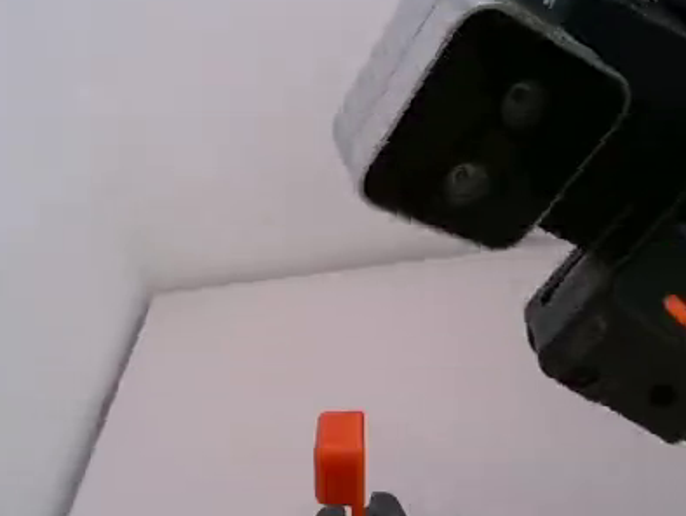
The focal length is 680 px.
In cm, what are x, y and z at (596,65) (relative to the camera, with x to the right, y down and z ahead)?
(4.4, -3.4, 11.9)

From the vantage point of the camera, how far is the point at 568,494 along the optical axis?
554 mm

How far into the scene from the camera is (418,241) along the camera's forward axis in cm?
95.9

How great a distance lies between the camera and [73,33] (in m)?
0.813

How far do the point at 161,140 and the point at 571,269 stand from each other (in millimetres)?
789

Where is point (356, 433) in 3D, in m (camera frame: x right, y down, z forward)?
(0.001, 0.019, 0.075)

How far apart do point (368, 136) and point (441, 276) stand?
0.812 m

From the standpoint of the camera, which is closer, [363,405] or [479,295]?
[363,405]

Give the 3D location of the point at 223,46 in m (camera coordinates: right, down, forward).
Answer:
(-0.143, -0.253, 0.827)

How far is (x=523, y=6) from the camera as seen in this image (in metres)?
0.118

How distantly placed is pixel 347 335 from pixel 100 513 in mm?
338

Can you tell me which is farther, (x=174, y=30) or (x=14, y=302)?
(x=174, y=30)

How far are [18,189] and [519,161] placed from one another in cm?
63.6

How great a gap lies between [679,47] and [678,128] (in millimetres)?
17

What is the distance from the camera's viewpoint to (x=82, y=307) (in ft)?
2.465

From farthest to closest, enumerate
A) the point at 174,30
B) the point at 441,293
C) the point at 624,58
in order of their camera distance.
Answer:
the point at 441,293 → the point at 174,30 → the point at 624,58

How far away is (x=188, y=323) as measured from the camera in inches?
35.17

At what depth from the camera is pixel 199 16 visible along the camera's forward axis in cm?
81.1

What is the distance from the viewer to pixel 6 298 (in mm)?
603

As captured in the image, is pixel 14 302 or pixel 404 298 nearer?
pixel 14 302

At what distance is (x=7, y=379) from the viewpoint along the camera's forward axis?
0.579m

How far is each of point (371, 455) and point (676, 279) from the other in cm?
53.6

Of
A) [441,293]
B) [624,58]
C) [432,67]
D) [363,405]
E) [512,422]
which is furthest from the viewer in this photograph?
[441,293]
